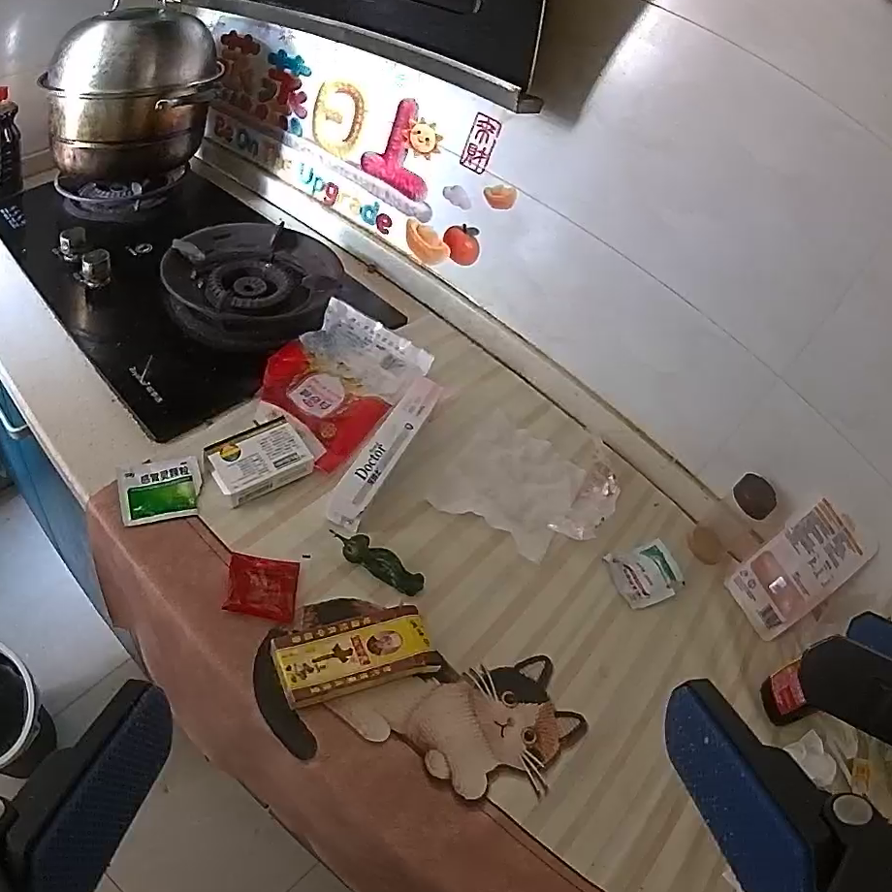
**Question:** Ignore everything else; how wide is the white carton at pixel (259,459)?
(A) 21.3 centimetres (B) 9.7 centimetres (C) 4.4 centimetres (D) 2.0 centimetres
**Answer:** B

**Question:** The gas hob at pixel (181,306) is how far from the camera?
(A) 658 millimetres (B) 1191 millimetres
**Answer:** A

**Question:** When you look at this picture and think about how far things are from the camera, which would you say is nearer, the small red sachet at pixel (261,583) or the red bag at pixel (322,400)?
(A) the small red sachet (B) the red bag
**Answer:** A

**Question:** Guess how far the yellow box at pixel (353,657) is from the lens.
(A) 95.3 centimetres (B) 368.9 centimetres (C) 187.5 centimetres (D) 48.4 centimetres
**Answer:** D

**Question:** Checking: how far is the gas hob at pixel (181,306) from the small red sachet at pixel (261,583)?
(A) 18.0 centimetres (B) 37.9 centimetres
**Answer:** B

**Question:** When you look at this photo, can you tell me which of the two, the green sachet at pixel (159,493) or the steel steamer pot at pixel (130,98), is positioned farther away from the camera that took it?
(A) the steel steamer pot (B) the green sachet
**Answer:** A

